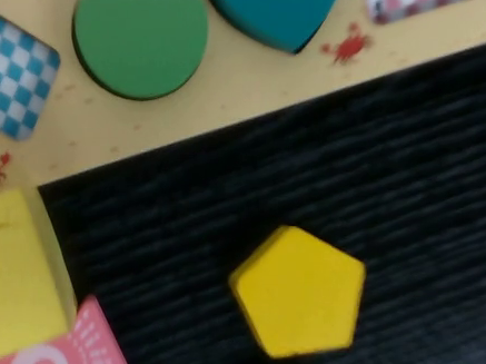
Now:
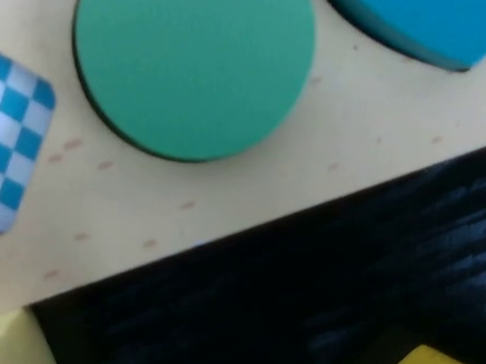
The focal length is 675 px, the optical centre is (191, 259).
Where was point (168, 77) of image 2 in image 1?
[125, 47]
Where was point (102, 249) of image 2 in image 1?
[85, 153]
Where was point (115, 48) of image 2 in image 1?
[95, 29]
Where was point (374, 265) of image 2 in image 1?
[252, 175]
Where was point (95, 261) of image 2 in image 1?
[80, 159]
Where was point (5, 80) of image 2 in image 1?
[30, 52]
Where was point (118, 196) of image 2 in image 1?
[95, 120]
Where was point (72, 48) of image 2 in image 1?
[70, 32]
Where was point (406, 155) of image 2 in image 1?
[265, 102]
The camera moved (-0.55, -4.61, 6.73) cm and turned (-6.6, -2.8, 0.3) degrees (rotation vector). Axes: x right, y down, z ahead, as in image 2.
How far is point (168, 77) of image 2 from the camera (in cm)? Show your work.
Match in image 1: (125, 47)
Lens distortion: small
Corrected for the turn = (125, 47) rotated by (6.6, 2.8, -0.3) degrees = (155, -41)
Shift in y = -41 − 77 = -118 px
Pixels from centre = -41 − 259 = -300 px
Depth = (focal length × move down − pixels from centre × move ahead) ÷ shift = (675 × (-4.61) − (-300) × 6.73) ÷ (-118) = (-3111.75 − (-2019)) ÷ (-118) = -1092.75 ÷ (-118) = 9.3 cm
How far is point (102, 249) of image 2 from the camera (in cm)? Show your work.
Match in image 1: (85, 153)
Lens distortion: small
Corrected for the turn = (85, 153) rotated by (6.6, 2.8, -0.3) degrees = (116, 73)
Shift in y = 73 − 249 = -176 px
Pixels from centre = 73 − 259 = -186 px
Depth = (focal length × move down − pixels from centre × move ahead) ÷ shift = (675 × (-4.61) − (-186) × 6.73) ÷ (-176) = (-3111.75 − (-1251.78)) ÷ (-176) = -1859.97 ÷ (-176) = 10.6 cm
